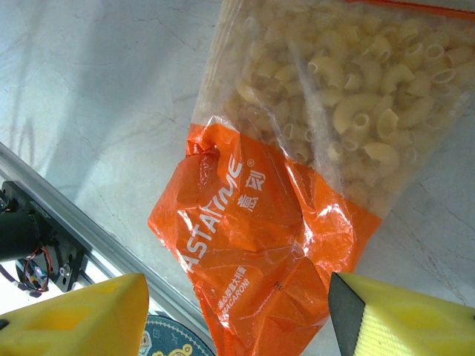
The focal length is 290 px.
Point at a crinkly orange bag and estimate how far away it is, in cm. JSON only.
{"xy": [329, 99], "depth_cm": 15.8}
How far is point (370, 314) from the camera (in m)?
0.066
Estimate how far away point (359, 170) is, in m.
0.154
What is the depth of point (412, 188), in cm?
18.4
